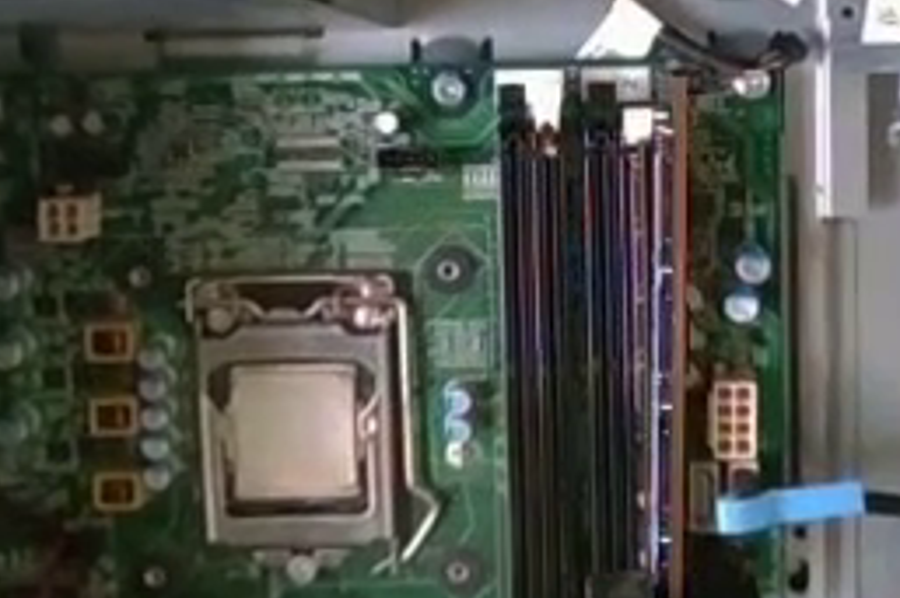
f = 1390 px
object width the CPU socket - 5.1 centimetres
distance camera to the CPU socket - 33.3 centimetres
